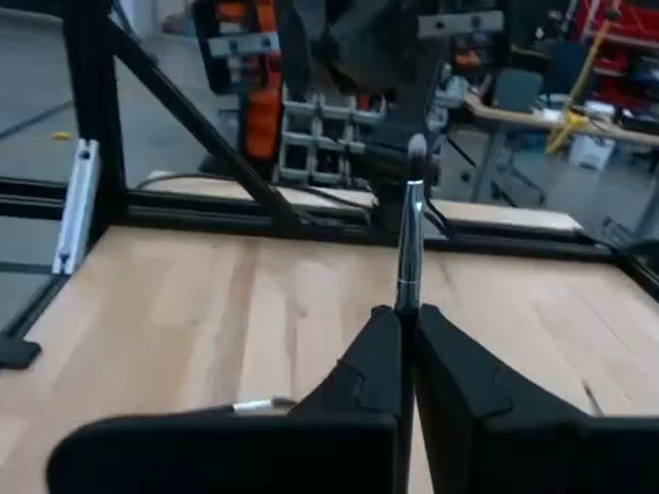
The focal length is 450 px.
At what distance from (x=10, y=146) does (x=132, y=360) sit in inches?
117.75

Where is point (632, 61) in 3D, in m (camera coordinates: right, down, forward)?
(2.983, -1.834, 4.170)

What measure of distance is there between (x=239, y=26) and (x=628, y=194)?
4114 millimetres

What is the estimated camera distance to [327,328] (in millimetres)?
448

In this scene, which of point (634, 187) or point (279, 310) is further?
point (634, 187)

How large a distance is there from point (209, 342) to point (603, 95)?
4998mm

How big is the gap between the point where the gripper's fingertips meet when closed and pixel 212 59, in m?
0.230

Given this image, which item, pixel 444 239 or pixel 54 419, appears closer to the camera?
pixel 54 419

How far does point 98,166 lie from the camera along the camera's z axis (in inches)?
20.31

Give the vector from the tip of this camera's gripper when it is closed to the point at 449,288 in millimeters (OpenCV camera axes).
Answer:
(130, 32, 430)

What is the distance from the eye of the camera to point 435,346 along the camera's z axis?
8.0cm

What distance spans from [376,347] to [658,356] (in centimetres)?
54.3

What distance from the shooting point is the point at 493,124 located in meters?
2.402

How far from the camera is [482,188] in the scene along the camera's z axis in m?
2.698

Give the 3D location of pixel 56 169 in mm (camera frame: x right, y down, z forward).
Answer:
(-1499, -428, 2559)

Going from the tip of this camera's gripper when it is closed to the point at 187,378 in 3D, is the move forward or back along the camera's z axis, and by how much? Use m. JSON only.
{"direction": "forward", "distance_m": 0.265}

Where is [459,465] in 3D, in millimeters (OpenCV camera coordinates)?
(20, 33, 66)

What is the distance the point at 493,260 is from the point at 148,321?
445 millimetres

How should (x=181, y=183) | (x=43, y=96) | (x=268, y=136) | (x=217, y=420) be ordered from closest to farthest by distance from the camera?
(x=217, y=420), (x=181, y=183), (x=268, y=136), (x=43, y=96)

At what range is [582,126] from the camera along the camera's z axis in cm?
207.5

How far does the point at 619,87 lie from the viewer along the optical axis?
13.602 feet

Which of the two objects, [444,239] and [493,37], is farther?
[444,239]

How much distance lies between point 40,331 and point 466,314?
41.4 centimetres

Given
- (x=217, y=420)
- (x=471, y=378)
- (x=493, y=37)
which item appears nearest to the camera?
(x=217, y=420)

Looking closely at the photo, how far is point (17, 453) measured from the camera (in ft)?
0.996

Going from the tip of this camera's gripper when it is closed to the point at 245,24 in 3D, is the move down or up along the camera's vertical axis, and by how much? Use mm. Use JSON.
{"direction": "up", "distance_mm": 153}

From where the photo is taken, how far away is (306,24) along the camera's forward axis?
24.2 cm
